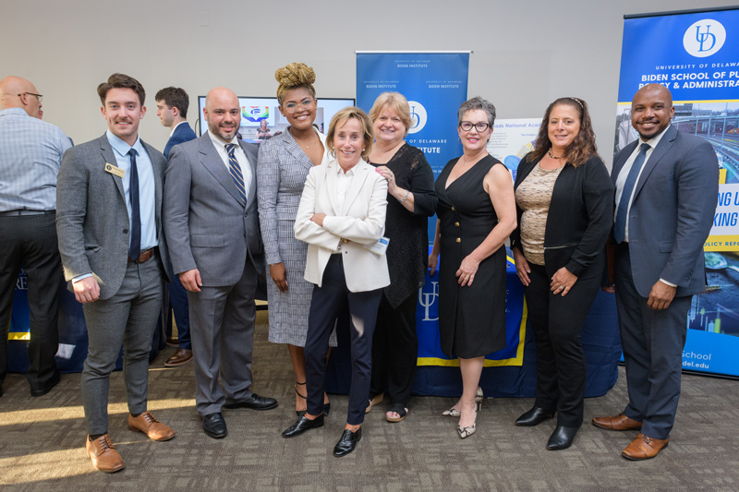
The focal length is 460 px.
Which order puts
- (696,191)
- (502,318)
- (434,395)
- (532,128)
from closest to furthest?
(696,191), (502,318), (434,395), (532,128)

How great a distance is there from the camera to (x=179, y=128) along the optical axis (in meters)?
3.80

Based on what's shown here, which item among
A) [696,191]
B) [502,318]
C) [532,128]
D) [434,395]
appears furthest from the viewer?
[532,128]

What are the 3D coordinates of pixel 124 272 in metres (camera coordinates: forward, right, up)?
(2.10, -1.11, -0.12)

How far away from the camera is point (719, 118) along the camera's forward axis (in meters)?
3.17

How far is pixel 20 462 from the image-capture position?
2.21m

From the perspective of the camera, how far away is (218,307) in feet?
7.94

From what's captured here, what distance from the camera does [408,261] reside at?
246 centimetres

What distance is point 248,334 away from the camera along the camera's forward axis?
2662 mm

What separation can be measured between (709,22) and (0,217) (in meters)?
4.66

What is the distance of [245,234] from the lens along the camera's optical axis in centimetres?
240

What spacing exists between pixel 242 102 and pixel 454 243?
3.26 metres

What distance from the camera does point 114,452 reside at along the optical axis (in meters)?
2.19

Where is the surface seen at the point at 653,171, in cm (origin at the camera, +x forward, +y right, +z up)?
(216, 132, 35)

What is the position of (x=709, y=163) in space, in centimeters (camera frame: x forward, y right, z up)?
(206, 151, 36)

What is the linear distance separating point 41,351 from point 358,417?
2.11m

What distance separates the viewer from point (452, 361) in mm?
2814

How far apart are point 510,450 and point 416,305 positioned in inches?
34.3

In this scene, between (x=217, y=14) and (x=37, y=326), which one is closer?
(x=37, y=326)

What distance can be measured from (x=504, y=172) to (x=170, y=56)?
4384 millimetres

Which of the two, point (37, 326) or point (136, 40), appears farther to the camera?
point (136, 40)

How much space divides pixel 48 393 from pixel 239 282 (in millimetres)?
1568

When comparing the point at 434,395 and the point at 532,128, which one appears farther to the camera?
the point at 532,128
